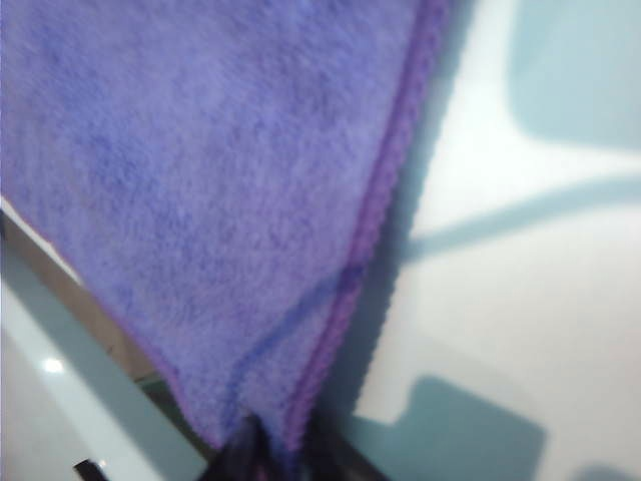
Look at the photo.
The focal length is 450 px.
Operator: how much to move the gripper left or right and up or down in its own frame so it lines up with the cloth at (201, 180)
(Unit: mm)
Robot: Left: 20 mm / up: 38 mm.
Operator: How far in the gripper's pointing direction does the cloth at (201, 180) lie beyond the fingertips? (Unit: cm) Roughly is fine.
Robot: 3 cm.
